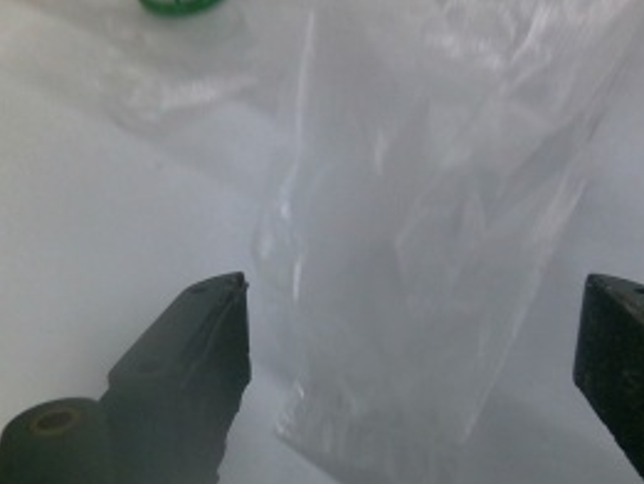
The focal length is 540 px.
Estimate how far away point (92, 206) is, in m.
0.171
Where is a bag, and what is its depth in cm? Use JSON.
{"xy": [423, 262], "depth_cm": 15.3}
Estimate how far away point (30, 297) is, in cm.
15.7
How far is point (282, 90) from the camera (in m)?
0.189
